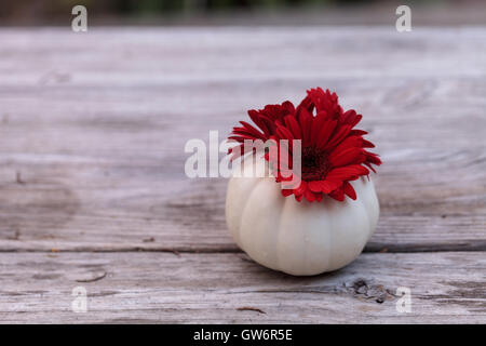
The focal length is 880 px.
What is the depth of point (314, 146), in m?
0.548
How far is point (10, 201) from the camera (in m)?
0.681
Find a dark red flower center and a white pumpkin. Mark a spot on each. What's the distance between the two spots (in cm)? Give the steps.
Dark red flower center: pixel (314, 164), depth: about 54.4 cm
White pumpkin: pixel (298, 224), depth: about 54.0 cm
Gap across the image: about 3.8 cm
Depth gap = 54.4 - 54.0 = 0.4 cm
Total distance = sqrt(gap across the image^2 + depth gap^2) = sqrt(3.8^2 + 0.4^2) = 3.8 cm
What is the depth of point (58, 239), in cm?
62.5
